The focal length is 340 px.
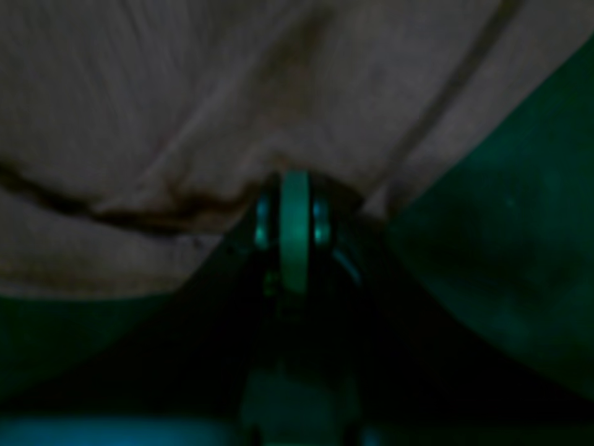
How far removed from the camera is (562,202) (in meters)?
0.099

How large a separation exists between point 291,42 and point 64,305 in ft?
0.505

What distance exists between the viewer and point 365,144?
107 mm

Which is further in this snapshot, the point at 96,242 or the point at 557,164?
the point at 96,242

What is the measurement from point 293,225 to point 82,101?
9.7cm

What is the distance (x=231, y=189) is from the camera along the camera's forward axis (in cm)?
11.8

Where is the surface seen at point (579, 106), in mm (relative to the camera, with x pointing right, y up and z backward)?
(77, 32, -91)

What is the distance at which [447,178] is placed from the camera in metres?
0.104

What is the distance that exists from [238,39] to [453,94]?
0.066m

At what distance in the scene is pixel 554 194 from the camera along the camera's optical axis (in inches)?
3.90

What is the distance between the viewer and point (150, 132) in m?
0.123

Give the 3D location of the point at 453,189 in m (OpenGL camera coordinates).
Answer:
(0.049, 0.010, -0.105)

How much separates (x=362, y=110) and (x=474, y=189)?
0.042 m

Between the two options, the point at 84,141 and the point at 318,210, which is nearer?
the point at 318,210

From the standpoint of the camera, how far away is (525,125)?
0.312 ft

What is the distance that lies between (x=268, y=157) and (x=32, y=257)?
122 millimetres

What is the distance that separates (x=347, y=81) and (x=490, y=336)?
3.89 inches

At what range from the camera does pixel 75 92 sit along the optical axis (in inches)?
4.90

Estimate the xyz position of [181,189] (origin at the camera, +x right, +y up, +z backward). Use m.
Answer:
(-0.041, 0.012, -0.122)

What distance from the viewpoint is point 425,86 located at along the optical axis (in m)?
0.097
